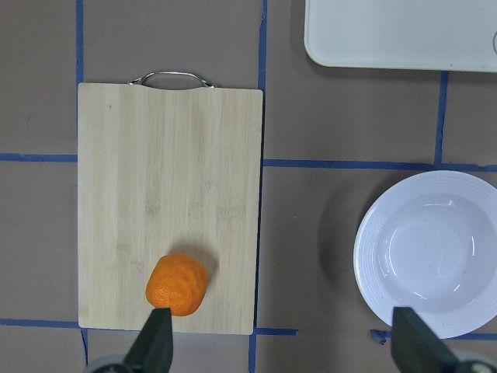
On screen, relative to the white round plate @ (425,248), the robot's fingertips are lower.
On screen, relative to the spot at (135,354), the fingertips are higher.
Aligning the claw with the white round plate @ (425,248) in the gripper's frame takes 0.23 m right and 0.06 m down.
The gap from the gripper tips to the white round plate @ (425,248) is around 0.40 m.
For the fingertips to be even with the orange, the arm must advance 0.26 m.
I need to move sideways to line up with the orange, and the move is 0.10 m left.
